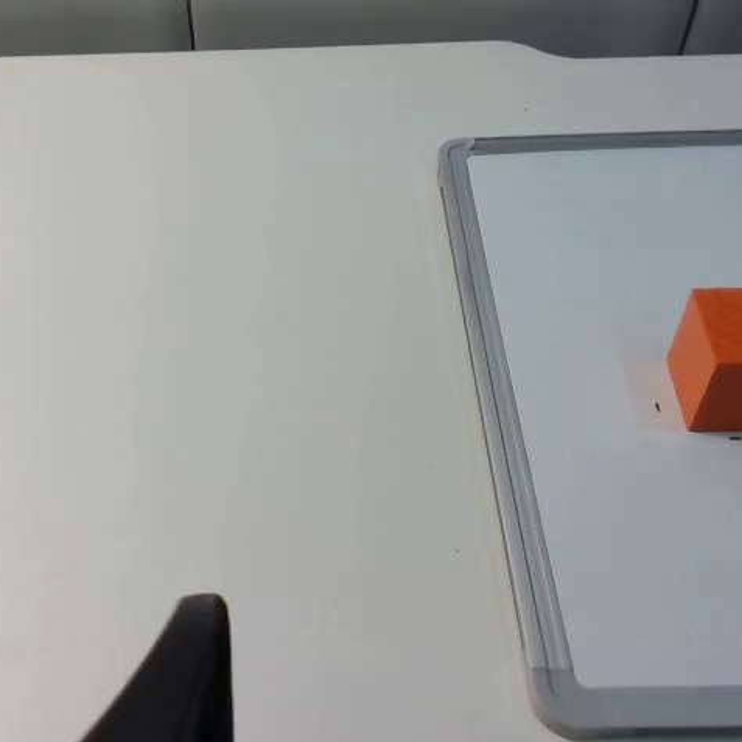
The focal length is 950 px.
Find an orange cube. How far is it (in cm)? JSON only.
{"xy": [722, 360], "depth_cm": 43.2}
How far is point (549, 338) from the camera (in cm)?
52.0
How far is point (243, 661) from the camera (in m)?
0.407
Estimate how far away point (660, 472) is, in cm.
45.9
